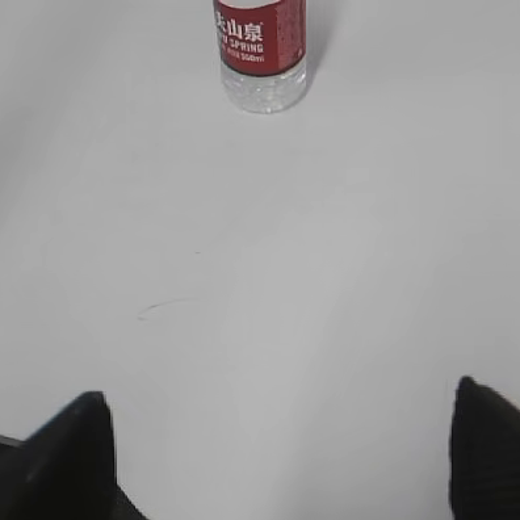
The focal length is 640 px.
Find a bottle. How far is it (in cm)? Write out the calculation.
Pixel: (260, 32)
Endpoints: (220, 56), (304, 55)
Size in the image = sqrt((304 - 220)^2 + (56 - 55)^2) = 84 px
Real size: about 5.8 cm
Distance = focal length * real size / size in the image = 640 * 5.8 / 84 = 44.2 cm
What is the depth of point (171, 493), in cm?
32.7
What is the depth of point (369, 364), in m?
0.362
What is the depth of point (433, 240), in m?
0.408
